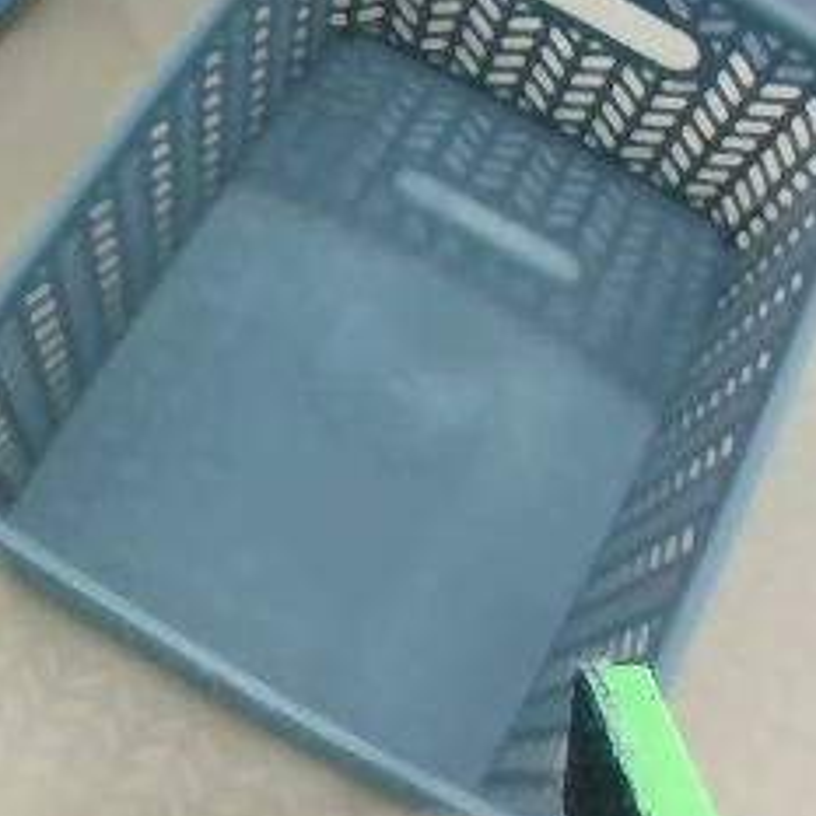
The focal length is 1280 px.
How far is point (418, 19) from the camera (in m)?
0.53
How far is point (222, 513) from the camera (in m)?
0.47
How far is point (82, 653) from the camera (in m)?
0.45
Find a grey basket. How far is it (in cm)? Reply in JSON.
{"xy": [376, 393], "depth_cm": 49.1}
